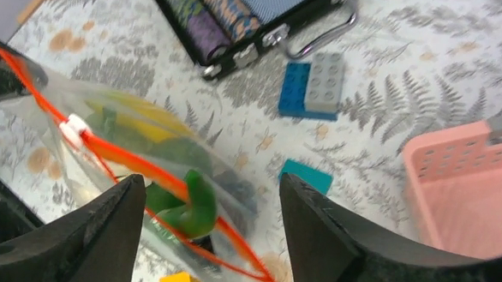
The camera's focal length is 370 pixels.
**How far in front of the tool tip does the basket seen at (488, 190) sit along the tool axis, ignoring sideways offset?
[a] 175 mm
[b] 92 mm**
b

**Sideways, where's the basket seen at (488, 190) compared to the fingertips?
[a] right 247 mm
[b] left 247 mm**
a

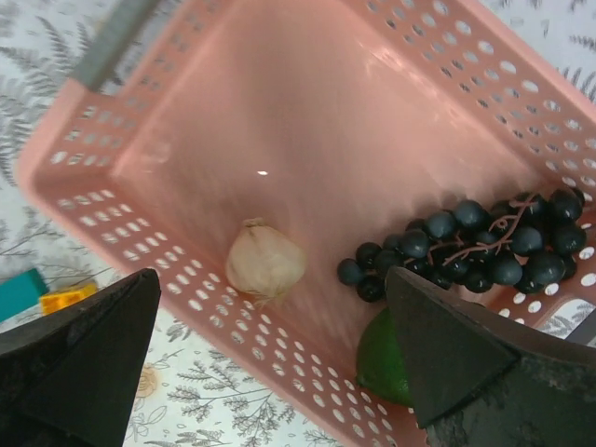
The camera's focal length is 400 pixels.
**How far in front of the tool tip does the pink basket seen at (320, 115) sit along the tool axis, ignoring sideways offset?
[a] 149 mm
[b] 86 mm**
a

**Sideways, where's the pink basket seen at (320, 115) compared to the fingertips?
[a] left 32 mm
[b] right 32 mm**
b

